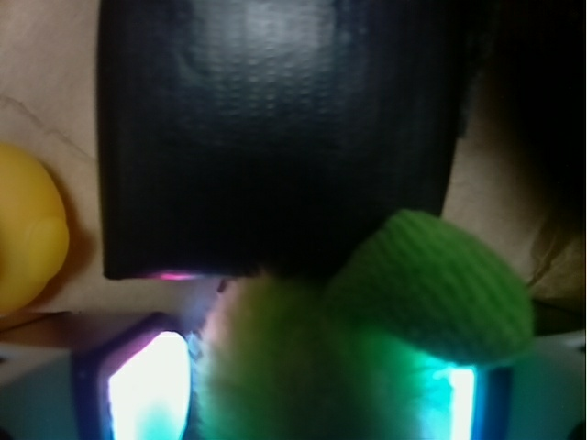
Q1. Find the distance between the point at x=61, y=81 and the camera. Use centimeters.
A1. Close to 6.0 cm.

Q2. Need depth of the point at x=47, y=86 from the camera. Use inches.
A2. Its depth is about 2.4 in.

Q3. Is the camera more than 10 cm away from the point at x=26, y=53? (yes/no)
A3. No.

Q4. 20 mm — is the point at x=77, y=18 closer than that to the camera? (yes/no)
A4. No.

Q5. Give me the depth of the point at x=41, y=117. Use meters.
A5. 0.061 m, roughly.

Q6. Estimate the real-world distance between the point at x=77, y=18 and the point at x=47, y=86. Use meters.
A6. approx 0.016 m

